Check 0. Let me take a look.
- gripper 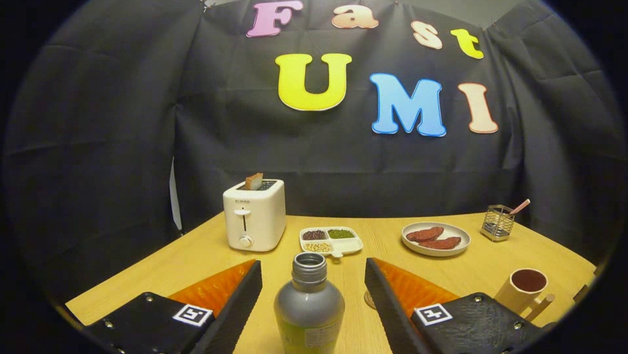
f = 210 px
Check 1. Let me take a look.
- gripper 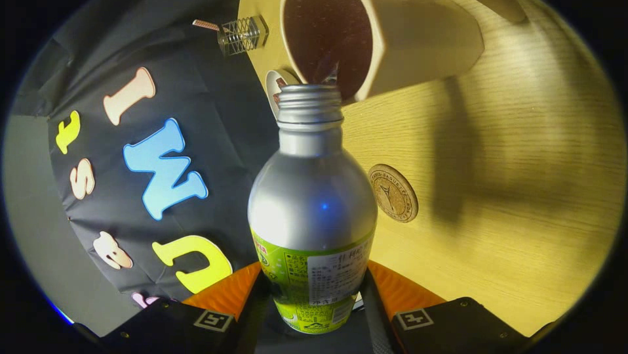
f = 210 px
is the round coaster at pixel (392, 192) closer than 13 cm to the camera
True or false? false
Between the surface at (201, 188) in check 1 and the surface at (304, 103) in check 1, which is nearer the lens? The nearer one is the surface at (304, 103) in check 1.
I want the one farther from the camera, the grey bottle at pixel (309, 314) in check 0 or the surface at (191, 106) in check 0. Farther: the surface at (191, 106) in check 0
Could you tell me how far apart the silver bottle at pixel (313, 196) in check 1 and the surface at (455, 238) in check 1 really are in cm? approx 24.6 cm
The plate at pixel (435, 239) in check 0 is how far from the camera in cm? Estimated at 46.4 cm.
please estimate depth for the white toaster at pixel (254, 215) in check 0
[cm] Looks like 42.5 cm.
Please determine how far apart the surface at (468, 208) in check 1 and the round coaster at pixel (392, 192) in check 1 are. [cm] ~12.6 cm
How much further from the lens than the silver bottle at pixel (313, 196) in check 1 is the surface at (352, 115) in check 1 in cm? Something like 22.4 cm.
